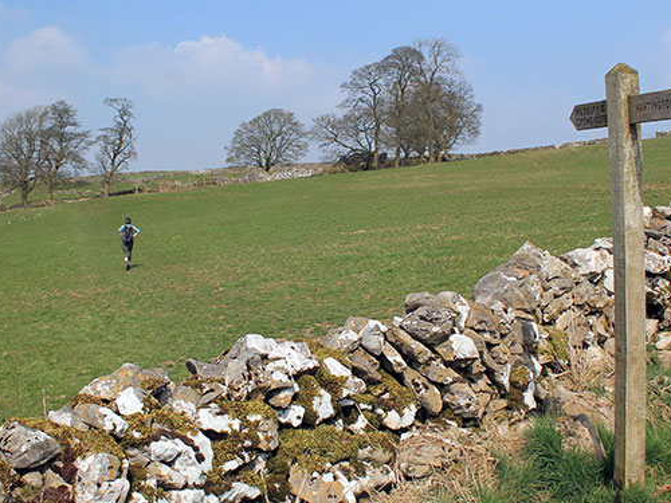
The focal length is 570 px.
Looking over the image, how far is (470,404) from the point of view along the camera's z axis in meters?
5.71

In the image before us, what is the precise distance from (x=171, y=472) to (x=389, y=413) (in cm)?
219

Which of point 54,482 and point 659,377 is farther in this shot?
point 659,377

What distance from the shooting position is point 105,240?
1078 inches

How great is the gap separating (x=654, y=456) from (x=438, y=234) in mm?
15732

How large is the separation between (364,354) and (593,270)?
13.1ft

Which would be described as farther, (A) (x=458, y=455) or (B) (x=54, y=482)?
(A) (x=458, y=455)

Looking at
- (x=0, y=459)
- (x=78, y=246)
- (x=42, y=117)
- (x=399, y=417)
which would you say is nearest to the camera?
(x=0, y=459)

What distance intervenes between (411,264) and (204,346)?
7133mm

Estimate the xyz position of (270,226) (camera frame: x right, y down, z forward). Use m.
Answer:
(-3.08, -1.20, 27.02)

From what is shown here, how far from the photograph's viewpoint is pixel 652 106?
418 cm

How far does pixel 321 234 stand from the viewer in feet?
76.4

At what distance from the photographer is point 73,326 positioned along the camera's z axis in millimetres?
12207

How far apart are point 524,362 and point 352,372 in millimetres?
2076

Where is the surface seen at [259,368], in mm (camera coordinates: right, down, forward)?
(-662, 1019, 4958)

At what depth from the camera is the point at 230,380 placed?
195 inches

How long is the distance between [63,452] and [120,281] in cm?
1436

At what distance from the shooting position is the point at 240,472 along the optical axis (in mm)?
4444

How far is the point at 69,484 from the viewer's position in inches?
145

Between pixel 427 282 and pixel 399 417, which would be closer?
pixel 399 417

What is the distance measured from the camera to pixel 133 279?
17448mm

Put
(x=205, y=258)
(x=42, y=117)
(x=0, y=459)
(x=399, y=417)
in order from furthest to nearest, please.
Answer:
(x=42, y=117) → (x=205, y=258) → (x=399, y=417) → (x=0, y=459)

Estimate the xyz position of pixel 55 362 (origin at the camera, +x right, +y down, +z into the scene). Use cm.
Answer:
(-480, 191, 969)
